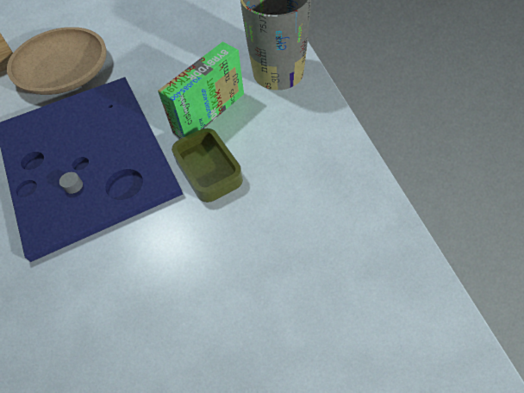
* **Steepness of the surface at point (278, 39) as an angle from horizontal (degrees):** 88
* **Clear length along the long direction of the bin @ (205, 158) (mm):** 62
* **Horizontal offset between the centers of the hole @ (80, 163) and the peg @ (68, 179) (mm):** 27
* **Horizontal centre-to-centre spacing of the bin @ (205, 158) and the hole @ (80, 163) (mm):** 126
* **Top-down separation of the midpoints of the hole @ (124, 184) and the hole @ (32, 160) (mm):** 103
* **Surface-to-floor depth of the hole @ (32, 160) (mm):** 8
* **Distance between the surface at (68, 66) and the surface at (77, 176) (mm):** 189
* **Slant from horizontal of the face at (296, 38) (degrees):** 87
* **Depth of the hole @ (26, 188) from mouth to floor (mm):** 4
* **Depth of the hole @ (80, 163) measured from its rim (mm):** 6
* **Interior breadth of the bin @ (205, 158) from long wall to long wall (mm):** 38
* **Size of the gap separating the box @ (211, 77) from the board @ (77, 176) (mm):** 18
